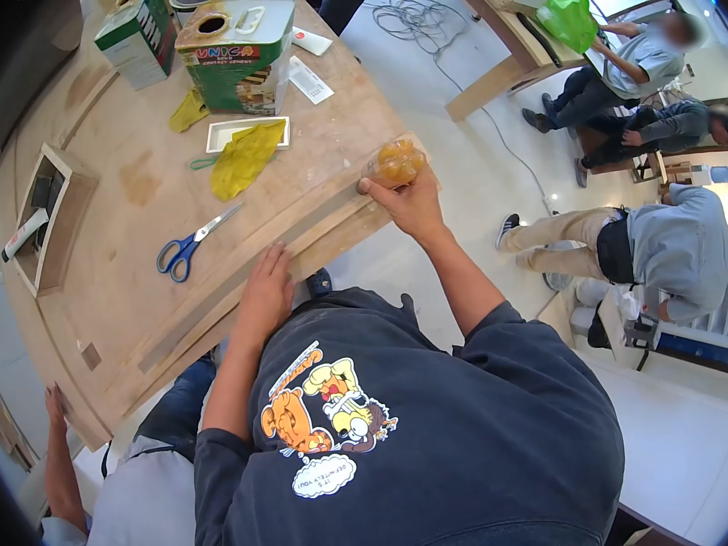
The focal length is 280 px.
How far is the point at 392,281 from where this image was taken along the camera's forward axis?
1.393m

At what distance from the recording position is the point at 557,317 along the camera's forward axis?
1647mm

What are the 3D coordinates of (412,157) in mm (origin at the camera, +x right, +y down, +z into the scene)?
(57, -141, 318)

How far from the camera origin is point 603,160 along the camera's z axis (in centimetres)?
148.9

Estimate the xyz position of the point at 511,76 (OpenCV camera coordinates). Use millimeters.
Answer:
(644, -892, 899)

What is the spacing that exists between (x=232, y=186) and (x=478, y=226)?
4.597 feet

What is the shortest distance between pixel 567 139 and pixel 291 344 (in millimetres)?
2593

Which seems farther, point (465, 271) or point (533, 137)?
point (533, 137)

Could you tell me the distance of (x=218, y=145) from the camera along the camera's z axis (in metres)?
0.453

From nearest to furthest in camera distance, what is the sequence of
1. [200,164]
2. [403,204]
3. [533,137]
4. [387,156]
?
[387,156], [403,204], [200,164], [533,137]

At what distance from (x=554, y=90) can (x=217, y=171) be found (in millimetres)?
2464

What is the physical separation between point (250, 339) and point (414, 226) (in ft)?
0.926

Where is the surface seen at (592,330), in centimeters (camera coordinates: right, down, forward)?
(170.6, 43.2, 156.1)

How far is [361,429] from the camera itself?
23.2 centimetres

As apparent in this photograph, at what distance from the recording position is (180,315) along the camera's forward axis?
0.439 metres

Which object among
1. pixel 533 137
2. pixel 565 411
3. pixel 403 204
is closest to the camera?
pixel 565 411

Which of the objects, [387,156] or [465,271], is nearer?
[387,156]

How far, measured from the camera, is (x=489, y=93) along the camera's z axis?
1189 mm

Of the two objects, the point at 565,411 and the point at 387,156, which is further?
the point at 387,156

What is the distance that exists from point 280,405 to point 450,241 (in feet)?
0.996

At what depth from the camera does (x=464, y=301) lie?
0.375 metres

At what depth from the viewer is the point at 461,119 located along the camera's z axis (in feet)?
4.697

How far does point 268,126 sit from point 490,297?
0.483m
